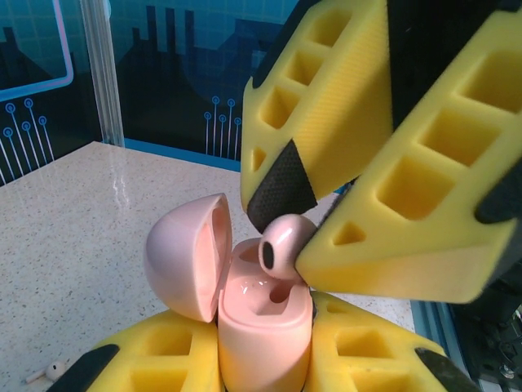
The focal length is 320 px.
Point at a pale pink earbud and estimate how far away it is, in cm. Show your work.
Position in the image: (281, 243)
Endpoints: (276, 279), (292, 214)
Span in the image = sqrt((292 - 276)**2 + (279 - 214)**2) = 67 px
Real span ~ 1.5 cm
Depth = focal length * real span / span in the image = 320 * 1.5 / 67 = 7.2 cm
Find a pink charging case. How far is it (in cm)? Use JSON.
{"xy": [263, 327], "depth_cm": 6.1}
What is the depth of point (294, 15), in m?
0.086
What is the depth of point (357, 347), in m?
0.070
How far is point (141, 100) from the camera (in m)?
0.763
